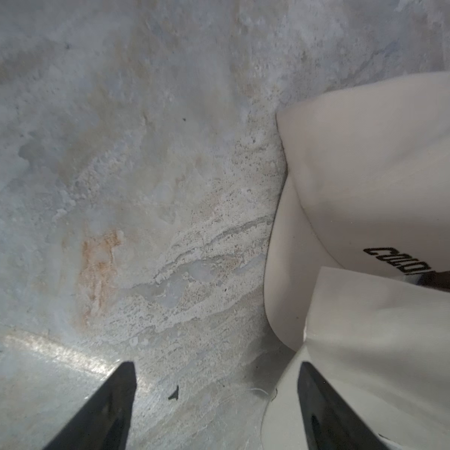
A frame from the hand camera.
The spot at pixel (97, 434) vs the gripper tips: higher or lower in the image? The spot at pixel (97, 434) is lower in the image.
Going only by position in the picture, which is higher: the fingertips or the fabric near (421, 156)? In the picture, the fabric near (421, 156) appears higher than the fingertips.
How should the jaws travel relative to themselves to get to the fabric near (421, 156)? 4.2 inches right, 2.4 inches up and 2.7 inches forward in the gripper frame.
